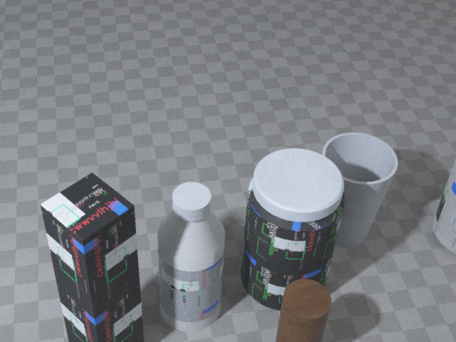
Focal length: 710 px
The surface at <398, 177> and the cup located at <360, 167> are 103 mm apart.
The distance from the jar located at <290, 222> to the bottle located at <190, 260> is 85 mm.
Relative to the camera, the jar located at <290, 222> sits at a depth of 562 mm.
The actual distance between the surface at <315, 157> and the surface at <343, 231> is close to 118 mm.
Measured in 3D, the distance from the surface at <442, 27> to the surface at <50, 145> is 575 mm.
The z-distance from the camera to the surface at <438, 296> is 666 mm.
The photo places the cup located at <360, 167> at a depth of 695 mm.
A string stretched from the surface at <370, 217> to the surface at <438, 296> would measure 97 mm.
